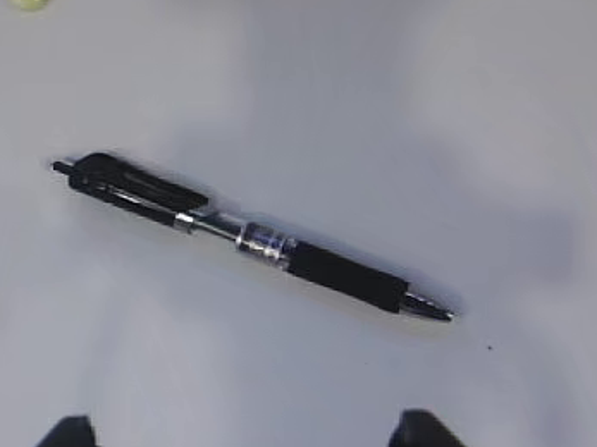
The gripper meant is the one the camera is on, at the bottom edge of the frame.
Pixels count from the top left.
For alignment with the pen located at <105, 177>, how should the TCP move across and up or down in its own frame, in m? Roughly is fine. 0.04 m to the left; 0.02 m down
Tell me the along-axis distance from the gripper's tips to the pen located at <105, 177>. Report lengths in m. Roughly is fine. ~0.18 m
